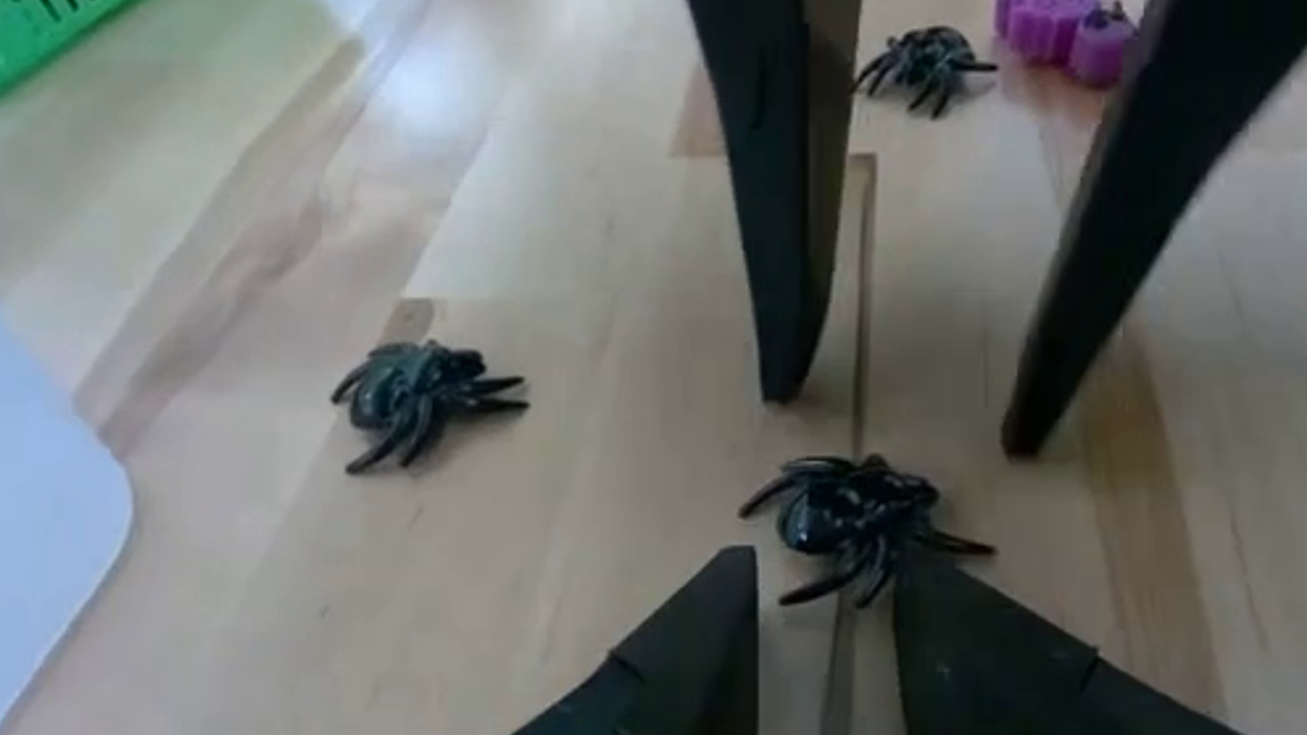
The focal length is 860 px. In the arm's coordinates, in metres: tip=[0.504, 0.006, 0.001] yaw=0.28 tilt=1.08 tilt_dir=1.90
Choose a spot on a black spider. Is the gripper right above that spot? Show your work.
Black spider: at (855, 515)
Going straight down, the gripper lands at: (830, 594)
Gap right in the image ≈ 0.004 m
Gap up in the image ≈ 0.010 m
Image right, in the arm's axes = (cos(yaw), sin(yaw)) = (cos(0.28), sin(0.28)) = (0.961, 0.276)
Image up, in the arm's axes = (-sin(yaw), cos(yaw)) = (-0.276, 0.961)
Move = gap right · image right + gap up · image up = 0.004 · (0.961, 0.276) + 0.010 · (-0.276, 0.961) = (0.001, 0.011) m
Target = tip + move = (0.504, 0.006) + (0.001, 0.011) = (0.505, 0.017) m
Distance to move = √(0.001² + 0.011²) = 0.011 m
Lined up (within 0.02 m)? 0.011 < 0.02, so yes
